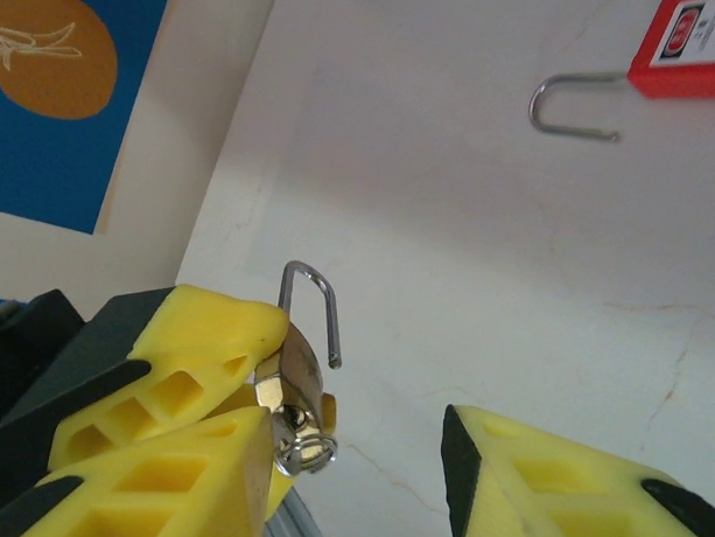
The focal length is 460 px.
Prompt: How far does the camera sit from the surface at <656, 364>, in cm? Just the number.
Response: 18.4

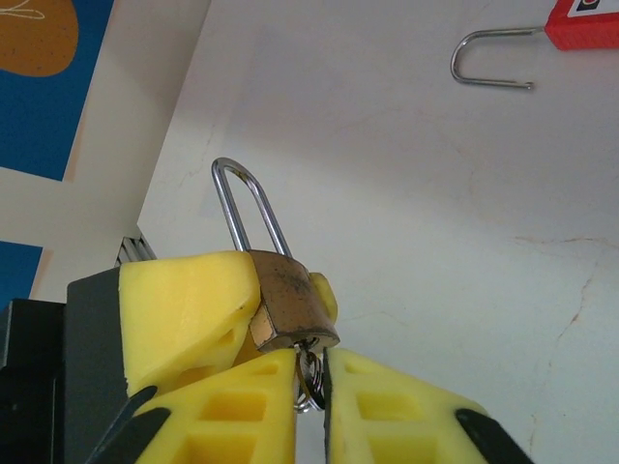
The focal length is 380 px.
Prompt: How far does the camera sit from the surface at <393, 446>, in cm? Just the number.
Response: 5.9

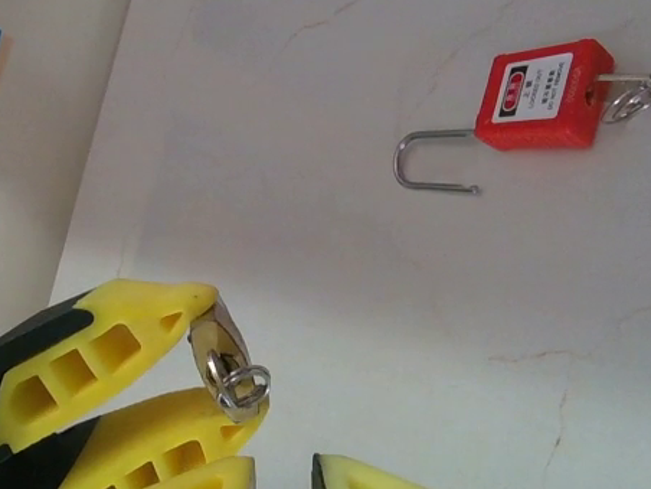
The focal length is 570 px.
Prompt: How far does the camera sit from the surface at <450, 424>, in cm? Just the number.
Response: 25.6

